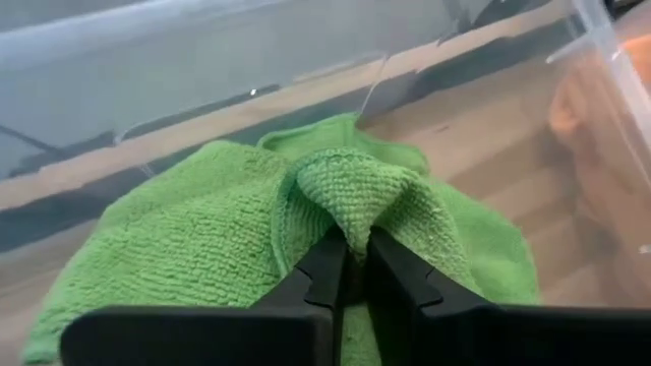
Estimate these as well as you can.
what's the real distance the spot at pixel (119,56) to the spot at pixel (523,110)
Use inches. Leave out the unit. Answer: 12.7
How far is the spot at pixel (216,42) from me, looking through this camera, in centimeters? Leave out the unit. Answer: 24.5
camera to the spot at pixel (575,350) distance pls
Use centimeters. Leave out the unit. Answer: 3.6
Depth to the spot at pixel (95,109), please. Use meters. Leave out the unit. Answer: 0.222
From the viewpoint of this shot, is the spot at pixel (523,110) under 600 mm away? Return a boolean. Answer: True
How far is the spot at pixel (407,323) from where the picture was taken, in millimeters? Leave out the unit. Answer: 65
